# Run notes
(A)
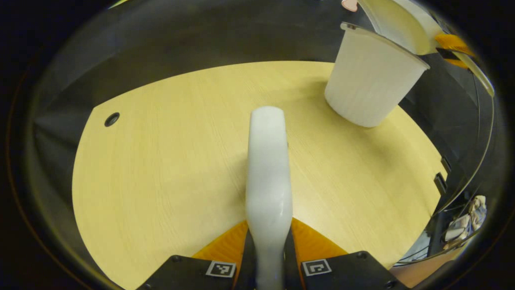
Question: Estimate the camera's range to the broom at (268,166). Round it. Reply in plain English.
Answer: The camera is 0.12 m from the broom at (268,166).

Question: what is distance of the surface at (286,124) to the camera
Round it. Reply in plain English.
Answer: Roughly 0.34 m from the viewpoint.

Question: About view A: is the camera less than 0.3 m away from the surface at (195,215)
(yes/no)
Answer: Yes.

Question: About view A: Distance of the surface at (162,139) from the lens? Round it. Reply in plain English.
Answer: Roughly 0.29 m.

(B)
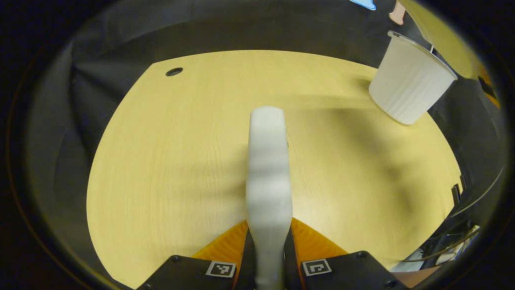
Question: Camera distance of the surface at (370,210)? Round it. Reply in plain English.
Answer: 0.20 m, roughly.

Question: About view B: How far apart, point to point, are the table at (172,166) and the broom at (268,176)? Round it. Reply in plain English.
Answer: It comes to 0.19 m.

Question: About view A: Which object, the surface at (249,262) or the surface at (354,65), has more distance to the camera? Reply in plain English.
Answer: Farther: the surface at (354,65)

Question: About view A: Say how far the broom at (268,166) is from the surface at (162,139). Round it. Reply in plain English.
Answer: That's roughly 0.27 m.

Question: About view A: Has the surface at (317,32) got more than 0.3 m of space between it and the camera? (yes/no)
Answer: Yes.

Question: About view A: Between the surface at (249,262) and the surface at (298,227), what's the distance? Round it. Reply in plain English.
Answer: Straight line: 0.06 m.

